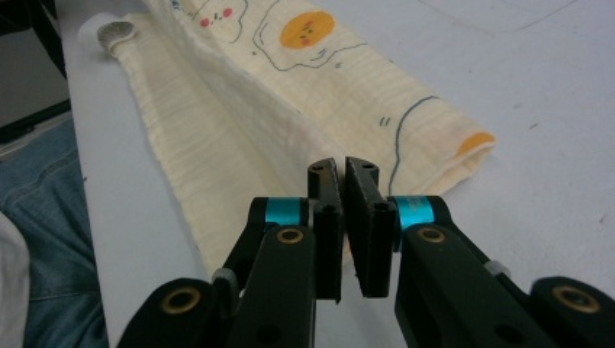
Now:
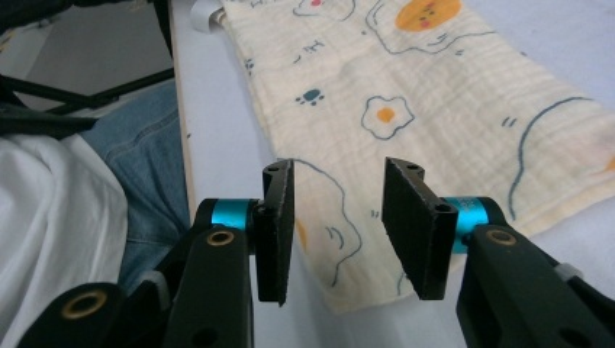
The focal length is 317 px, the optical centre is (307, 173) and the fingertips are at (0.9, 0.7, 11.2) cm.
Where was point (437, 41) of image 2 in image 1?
[318, 56]
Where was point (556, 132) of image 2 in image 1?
[421, 126]
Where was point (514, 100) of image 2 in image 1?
[386, 102]
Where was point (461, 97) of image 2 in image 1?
[345, 105]
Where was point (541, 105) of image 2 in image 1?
[408, 103]
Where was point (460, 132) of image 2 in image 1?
[348, 136]
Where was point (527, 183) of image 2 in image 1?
[401, 173]
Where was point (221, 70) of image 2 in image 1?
[117, 103]
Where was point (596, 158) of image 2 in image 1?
[450, 146]
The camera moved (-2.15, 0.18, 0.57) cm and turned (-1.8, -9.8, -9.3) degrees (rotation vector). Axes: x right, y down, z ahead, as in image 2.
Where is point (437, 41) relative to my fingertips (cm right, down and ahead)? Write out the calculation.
Match in image 1: (318, 56)
Lens distortion: small
Without the rotation = (318, 56) rotated by (1.8, 9.8, 9.3) degrees = (394, 49)
Parallax in x = 394 − 437 = -43 px
Pixels from centre = 394 − 307 = 87 px
Depth = (focal length × move right − pixels from centre × move ahead) / parallax = (317 × (-2.15) − 87 × 0.57) / (-43) = (-681.55 − 49.59) / (-43) = -731.14 / (-43) = 17.0 cm
Right of the camera ≈ 7.1 cm
Down from the camera ≈ -7.2 cm
From the fingertips = (right, down, depth) − fingertips = (7.1, -7.2, 17.0) − (0.9, 0.7, 11.2) = (6.2, -7.9, 5.8) cm
Would closing now pinch that exact spot? no
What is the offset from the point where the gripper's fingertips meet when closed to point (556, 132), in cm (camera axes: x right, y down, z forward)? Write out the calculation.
Match in image 1: (421, 126)
Lens distortion: small
Without the rotation = (421, 126) rotated by (1.8, 9.8, 9.3) degrees = (495, 137)
Parallax in x = 495 − 556 = -61 px
Pixels from centre = 495 − 307 = 188 px
Depth = (focal length × move right − pixels from centre × move ahead) / parallax = (317 × (-2.15) − 188 × 0.57) / (-61) = (-681.55 − 107.16) / (-61) = -788.71 / (-61) = 12.9 cm
Right of the camera ≈ 10.3 cm
Down from the camera ≈ -1.7 cm
From the fingertips = (right, down, depth) − fingertips = (10.3, -1.7, 12.9) − (0.9, 0.7, 11.2) = (9.4, -2.4, 1.7) cm
Would closing now pinch that exact spot? no
